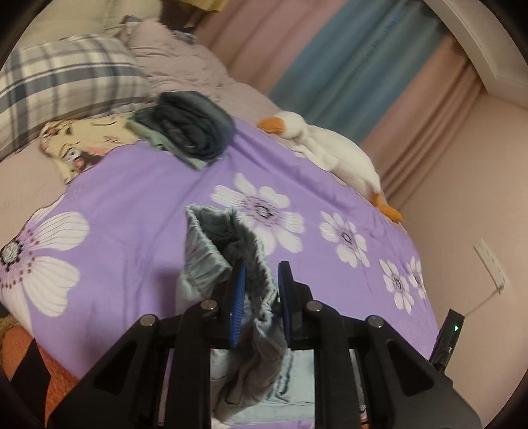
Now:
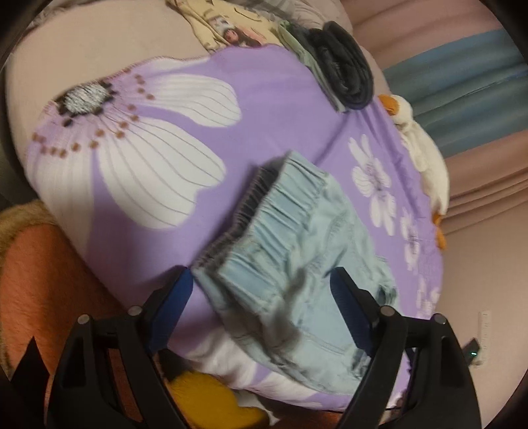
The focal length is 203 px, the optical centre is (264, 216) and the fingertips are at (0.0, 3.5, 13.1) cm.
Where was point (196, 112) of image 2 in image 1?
[59, 243]
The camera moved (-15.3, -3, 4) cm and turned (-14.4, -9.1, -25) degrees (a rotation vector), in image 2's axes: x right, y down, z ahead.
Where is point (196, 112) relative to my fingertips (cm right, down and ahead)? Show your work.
Match in image 1: (59, 243)
Lens distortion: too large to triangulate
Estimated depth ≈ 13.6 cm
Right of the camera ≈ -5.2 cm
Down from the camera ≈ -8.0 cm
From the fingertips = (right, down, depth) - fingertips = (-5.2, -8.0, 13.6) - (0.0, 3.5, 13.1) = (-5.2, -11.5, 0.5) cm
Would closing now pinch that exact spot? no
